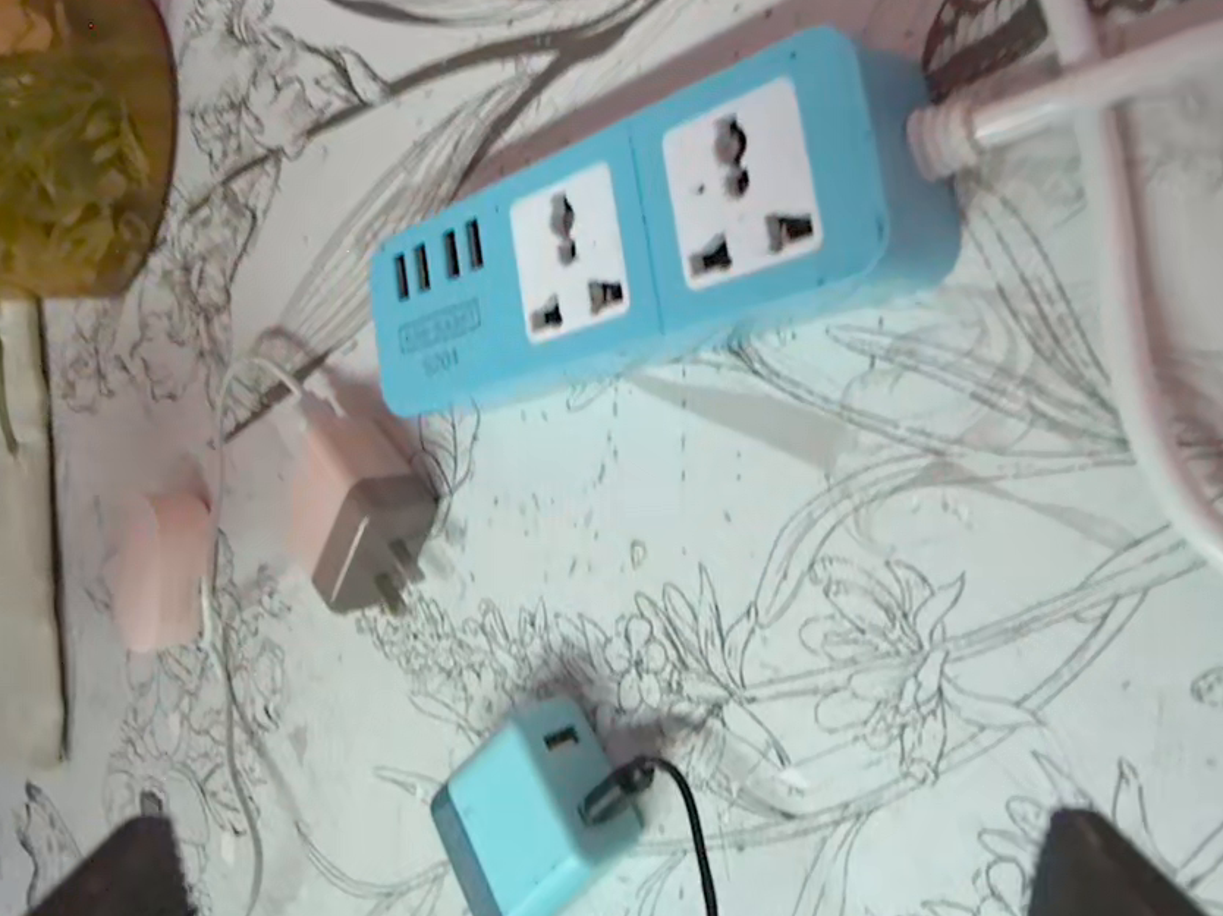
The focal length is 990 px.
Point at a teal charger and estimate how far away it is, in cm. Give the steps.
Location: (525, 852)
Edge pixels: (450, 862), (610, 772)
Span in pixels = √((610 − 450)² + (862 − 772)²) = 184 px
True span ≈ 4.9 cm
Depth = focal length × true span ÷ span in pixels = 990 × 4.9 ÷ 184 = 26.4 cm
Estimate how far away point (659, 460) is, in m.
0.257
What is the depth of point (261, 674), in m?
0.379
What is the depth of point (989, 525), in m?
0.201
